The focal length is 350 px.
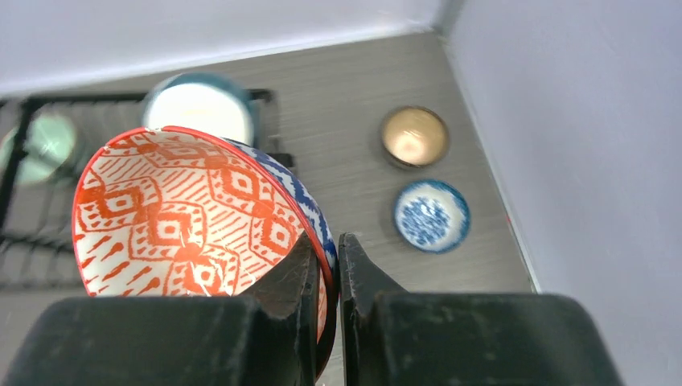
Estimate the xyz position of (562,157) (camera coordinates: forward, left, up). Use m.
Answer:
(0.481, -0.315, 0.056)

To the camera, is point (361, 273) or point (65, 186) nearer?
point (361, 273)

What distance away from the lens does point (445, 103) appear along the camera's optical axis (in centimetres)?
66.9

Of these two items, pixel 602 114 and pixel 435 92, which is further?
pixel 435 92

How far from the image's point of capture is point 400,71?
0.694 metres

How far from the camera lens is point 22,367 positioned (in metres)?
0.030

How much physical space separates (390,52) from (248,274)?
651 mm

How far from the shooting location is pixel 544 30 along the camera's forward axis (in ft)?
1.526

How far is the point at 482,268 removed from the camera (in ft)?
1.848

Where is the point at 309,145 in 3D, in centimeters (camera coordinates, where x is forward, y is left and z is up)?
(63.4, 5.0, 9.5)

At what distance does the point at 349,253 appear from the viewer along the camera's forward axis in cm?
11.2

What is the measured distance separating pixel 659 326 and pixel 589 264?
0.321 ft

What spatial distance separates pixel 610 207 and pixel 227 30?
67.8 centimetres

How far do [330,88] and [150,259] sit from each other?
571mm

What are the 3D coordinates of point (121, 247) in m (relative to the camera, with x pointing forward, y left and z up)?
(0.156, 0.097, -0.022)

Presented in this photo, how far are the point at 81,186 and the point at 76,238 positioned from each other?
2.3 cm

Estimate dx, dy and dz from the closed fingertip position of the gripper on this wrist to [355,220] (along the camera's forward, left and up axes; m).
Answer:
(0.438, -0.035, -0.021)

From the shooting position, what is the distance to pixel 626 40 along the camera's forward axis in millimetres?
364

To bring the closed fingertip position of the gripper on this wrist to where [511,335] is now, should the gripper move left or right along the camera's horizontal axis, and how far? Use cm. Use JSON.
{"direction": "right", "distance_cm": 1.9}

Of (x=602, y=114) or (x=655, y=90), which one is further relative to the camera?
(x=602, y=114)

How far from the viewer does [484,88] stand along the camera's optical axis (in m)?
0.629

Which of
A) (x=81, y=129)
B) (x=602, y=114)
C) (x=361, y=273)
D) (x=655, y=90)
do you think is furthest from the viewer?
(x=81, y=129)

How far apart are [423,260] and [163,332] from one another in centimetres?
56.5

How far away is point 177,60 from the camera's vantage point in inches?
27.02

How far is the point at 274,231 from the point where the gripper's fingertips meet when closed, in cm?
3.0

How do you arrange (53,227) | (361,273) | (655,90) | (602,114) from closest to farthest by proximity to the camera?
(361,273) → (655,90) → (602,114) → (53,227)

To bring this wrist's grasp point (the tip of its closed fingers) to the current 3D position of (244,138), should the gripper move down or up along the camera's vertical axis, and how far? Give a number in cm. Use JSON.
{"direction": "up", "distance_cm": 7.5}
